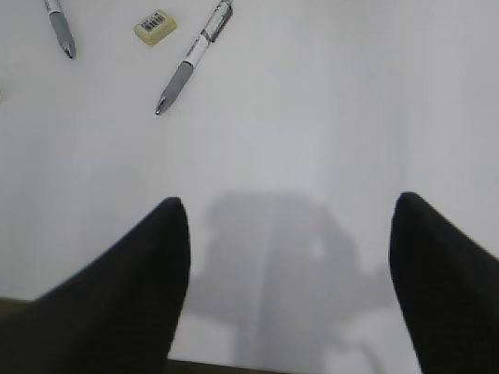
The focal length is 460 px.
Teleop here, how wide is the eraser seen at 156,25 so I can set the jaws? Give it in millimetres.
roughly 24 mm
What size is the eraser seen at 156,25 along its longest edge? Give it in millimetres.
35 mm or so.
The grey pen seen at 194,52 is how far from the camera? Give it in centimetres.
The depth is 40.4 cm.
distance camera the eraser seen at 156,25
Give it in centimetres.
About 41.5 cm from the camera.
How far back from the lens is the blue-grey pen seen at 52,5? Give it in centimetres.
Around 42.8 cm.
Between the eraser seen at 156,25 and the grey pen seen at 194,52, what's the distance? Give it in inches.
About 1.8 in, straight-line.
